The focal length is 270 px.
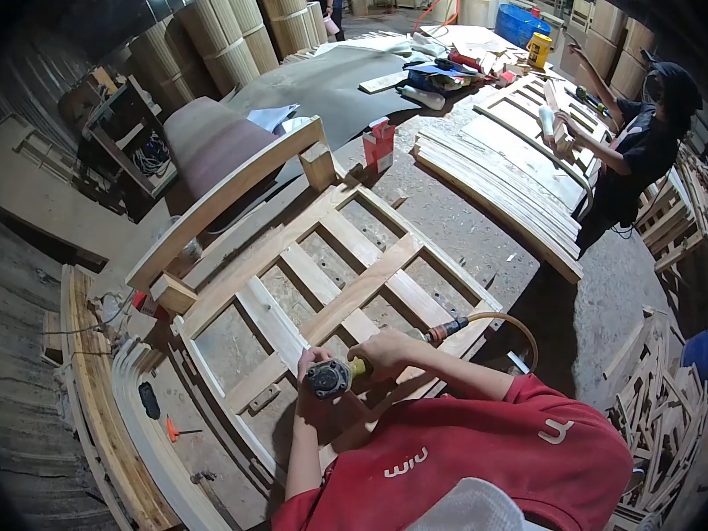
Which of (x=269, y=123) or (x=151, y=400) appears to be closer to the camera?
(x=151, y=400)

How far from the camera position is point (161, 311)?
2.223 ft

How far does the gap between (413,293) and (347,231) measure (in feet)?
0.71

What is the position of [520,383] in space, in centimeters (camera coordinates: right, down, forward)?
(24.4, 17.2, 31.6)

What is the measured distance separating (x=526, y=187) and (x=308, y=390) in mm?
789

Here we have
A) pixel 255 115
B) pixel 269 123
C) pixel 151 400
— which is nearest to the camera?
pixel 151 400

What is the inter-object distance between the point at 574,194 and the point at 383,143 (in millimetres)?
693

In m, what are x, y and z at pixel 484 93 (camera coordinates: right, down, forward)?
(0.594, -0.795, 0.957)

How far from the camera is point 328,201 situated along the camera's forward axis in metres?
0.70

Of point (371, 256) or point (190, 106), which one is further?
point (190, 106)

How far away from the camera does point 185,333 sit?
60.3 centimetres

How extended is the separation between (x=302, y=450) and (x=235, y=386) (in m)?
0.27

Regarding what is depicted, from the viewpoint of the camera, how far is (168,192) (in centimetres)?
178.2

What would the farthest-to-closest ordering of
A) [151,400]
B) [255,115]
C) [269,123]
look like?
[255,115] → [269,123] → [151,400]

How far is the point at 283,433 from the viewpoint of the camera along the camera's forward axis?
50.7 cm

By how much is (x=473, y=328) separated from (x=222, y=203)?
64.3 centimetres

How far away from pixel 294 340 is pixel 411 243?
1.134ft

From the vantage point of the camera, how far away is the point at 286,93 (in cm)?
98.9

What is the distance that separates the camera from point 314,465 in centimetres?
35.8

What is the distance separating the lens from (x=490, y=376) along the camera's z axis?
1.074 ft

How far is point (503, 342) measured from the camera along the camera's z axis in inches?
44.47

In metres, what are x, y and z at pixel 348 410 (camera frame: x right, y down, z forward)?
(-0.011, 0.298, 0.501)
